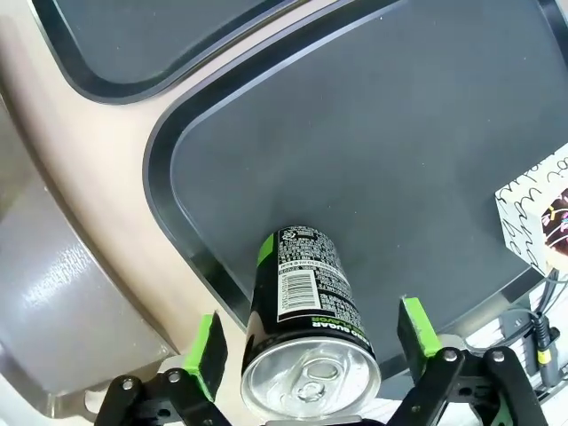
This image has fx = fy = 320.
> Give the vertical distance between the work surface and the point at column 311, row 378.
approximately 4.4 inches
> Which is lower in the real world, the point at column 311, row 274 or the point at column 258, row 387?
the point at column 311, row 274
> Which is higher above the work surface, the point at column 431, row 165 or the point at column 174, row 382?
the point at column 174, row 382
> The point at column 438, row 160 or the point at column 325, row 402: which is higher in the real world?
the point at column 325, row 402
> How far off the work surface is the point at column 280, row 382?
approximately 4.4 inches
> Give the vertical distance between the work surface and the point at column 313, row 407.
approximately 4.5 inches
